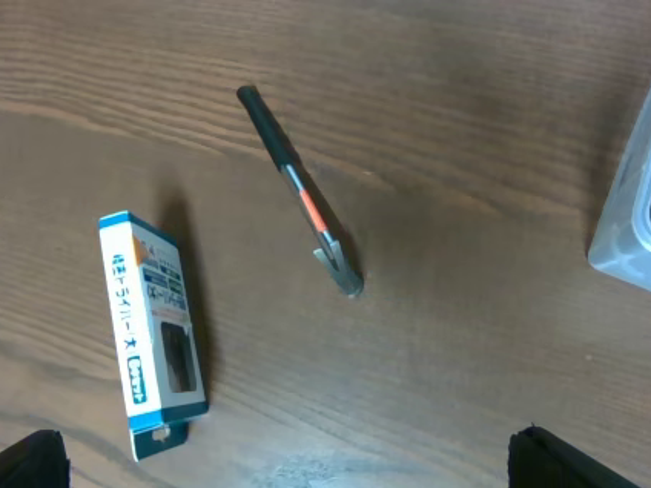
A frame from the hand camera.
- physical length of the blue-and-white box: 15.3 centimeters.
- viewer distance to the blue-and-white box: 29.2 centimeters.
